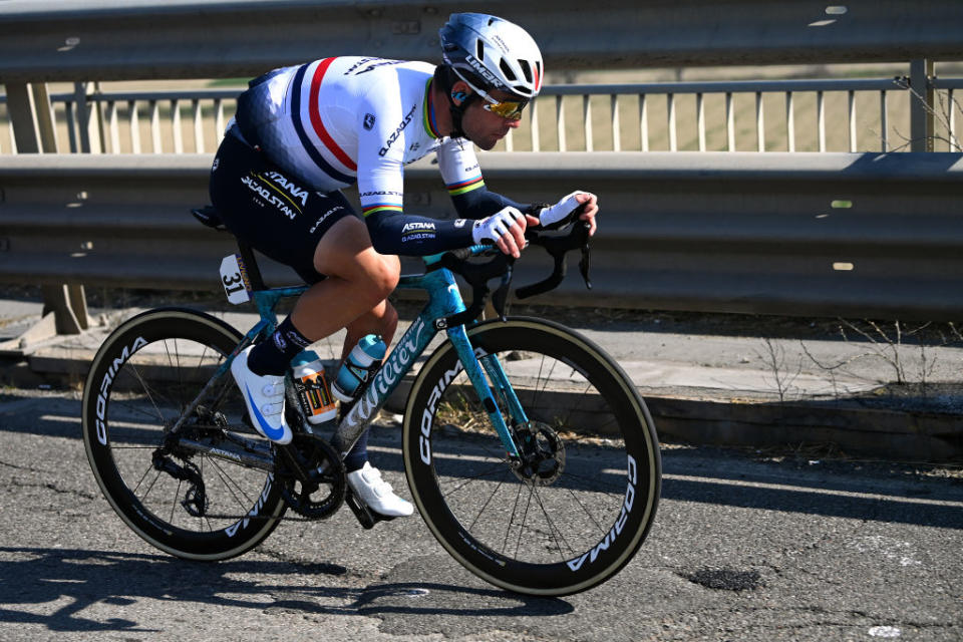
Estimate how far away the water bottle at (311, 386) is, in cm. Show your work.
Edges: (301, 352), (324, 422)
Real span ≈ 25.7 cm
Span in the image = √((324 - 301)² + (422 - 352)²) = 74 px
Focal length ≈ 2490 px
Depth = focal length · real span / span in the image = 2490 · 25.7 / 74 = 864.8 cm
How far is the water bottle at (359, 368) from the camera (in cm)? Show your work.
Edges: (381, 338), (335, 399)
Real span ≈ 26.4 cm
Span in the image = √((381 - 335)² + (399 - 338)²) = 76 px
Depth = focal length · real span / span in the image = 2490 · 26.4 / 76 = 864.9 cm
